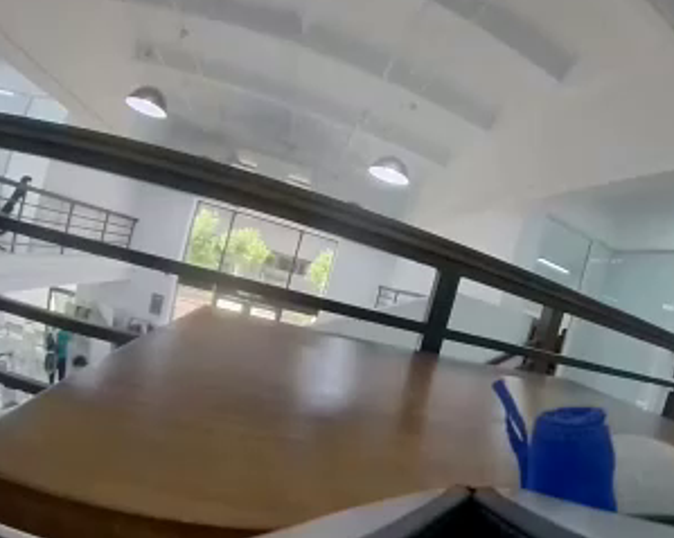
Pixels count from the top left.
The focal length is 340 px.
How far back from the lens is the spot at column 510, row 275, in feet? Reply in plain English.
From the viewpoint of this photo, the spot at column 510, row 275 is 2.8ft away.
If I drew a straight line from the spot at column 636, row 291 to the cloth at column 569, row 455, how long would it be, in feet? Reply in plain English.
The cloth at column 569, row 455 lies at a distance from the spot at column 636, row 291 of about 15.6ft.
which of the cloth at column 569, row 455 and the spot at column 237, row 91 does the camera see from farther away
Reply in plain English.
Seen from the camera, of the cloth at column 569, row 455 and the spot at column 237, row 91 the further one is the spot at column 237, row 91.
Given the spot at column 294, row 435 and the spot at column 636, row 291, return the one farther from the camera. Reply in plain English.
Of the pair the spot at column 294, row 435 and the spot at column 636, row 291, the one farther out is the spot at column 636, row 291.
